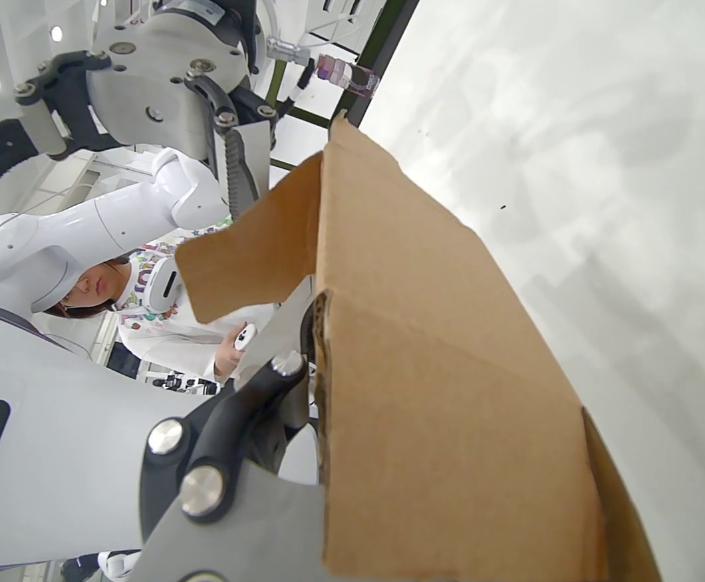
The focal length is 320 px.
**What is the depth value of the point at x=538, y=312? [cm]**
The depth is 21.7 centimetres.

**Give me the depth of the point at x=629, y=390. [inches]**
Looks like 6.5 inches.

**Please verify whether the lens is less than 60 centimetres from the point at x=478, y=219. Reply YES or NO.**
YES

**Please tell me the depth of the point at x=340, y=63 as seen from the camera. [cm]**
Roughly 83.2 centimetres.

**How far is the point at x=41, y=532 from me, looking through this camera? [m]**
The depth is 0.294 metres.

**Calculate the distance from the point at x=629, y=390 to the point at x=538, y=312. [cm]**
Around 6.7 centimetres, point to point.

